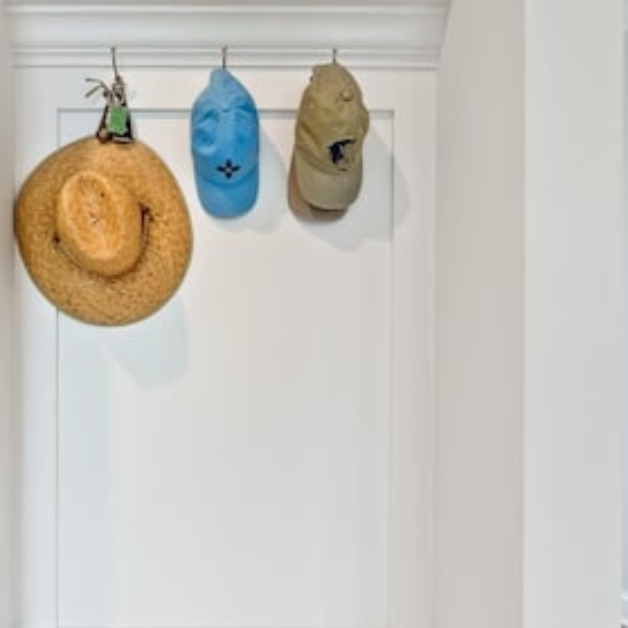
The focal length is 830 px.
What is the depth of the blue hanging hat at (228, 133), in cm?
152.1
